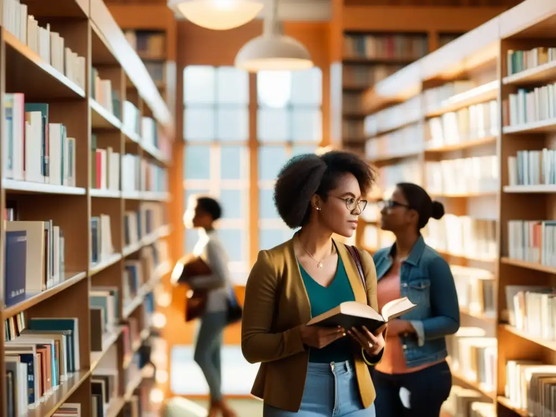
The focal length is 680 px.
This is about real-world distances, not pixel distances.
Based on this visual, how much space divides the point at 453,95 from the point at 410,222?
95.4 inches

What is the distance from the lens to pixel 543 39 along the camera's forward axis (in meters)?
4.08

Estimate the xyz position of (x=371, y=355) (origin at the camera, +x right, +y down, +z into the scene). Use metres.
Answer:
(0.31, 0.50, 2.29)

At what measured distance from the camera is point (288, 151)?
30.5ft

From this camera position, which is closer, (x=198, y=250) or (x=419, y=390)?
(x=419, y=390)

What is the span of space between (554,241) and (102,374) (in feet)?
8.78

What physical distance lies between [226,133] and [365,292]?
23.4 ft

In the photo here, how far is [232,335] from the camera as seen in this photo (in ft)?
29.7

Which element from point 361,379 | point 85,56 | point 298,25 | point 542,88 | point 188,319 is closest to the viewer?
point 361,379

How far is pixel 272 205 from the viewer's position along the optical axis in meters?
9.21

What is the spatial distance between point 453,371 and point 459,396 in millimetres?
183

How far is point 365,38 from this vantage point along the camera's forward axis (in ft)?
26.4

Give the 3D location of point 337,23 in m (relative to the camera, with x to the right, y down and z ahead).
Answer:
(0.70, -2.19, 8.06)

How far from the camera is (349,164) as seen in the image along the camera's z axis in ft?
7.85

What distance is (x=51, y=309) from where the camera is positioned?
3.04 metres

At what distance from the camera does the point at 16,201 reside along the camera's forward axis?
2.92 meters

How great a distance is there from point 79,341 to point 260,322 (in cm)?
120

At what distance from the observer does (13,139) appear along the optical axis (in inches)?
82.7

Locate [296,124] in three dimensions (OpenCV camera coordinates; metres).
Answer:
(0.26, -1.15, 9.36)

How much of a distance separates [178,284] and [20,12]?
3345 mm

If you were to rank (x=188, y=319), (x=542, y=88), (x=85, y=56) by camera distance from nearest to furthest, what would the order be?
(x=85, y=56) < (x=542, y=88) < (x=188, y=319)

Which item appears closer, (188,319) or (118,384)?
(118,384)

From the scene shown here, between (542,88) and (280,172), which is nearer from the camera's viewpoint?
(280,172)
